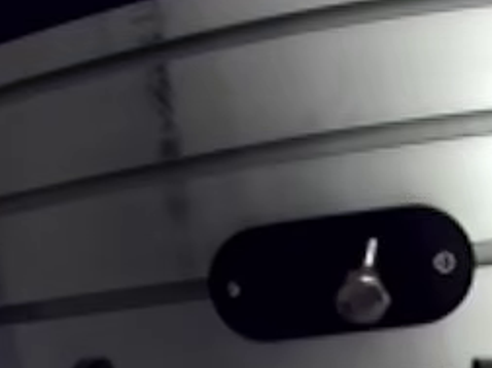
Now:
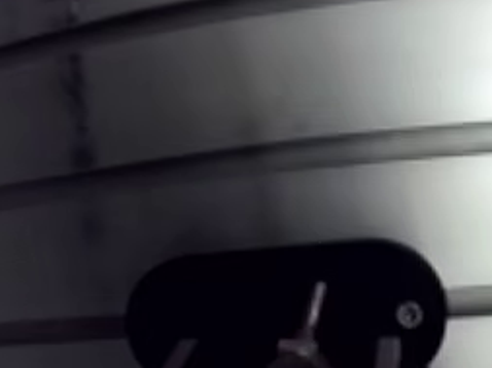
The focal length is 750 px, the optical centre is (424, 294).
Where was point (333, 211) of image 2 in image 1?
[380, 184]
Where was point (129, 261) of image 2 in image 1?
[210, 233]
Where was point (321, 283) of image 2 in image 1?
[373, 238]
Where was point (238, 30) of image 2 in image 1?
[297, 43]
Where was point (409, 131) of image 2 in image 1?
[438, 119]
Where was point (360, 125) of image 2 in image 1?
[402, 114]
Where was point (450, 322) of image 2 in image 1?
[477, 270]
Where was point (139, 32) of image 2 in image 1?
[214, 46]
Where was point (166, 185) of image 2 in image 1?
[241, 169]
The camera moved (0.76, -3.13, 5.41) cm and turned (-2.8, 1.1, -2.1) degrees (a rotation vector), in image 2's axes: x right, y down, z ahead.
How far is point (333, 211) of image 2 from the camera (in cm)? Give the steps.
Same point in image 1: (380, 184)
Lens distortion: small
Without the rotation = (380, 184) rotated by (2.8, -1.1, 2.1) degrees = (370, 144)
Disparity in y = 144 - 211 = -67 px
Pixels from centre = 144 - 294 = -150 px
Depth = (focal length × move down - pixels from centre × move ahead) / disparity = (750 × (-3.13) - (-150) × 5.41) / (-67) = (-2347.5 - (-811.5)) / (-67) = -1536 / (-67) = 22.9 cm
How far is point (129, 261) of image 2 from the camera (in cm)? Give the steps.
Same point in image 1: (210, 233)
Lens distortion: too large to triangulate
Depth by eye ≈ 23.6 cm
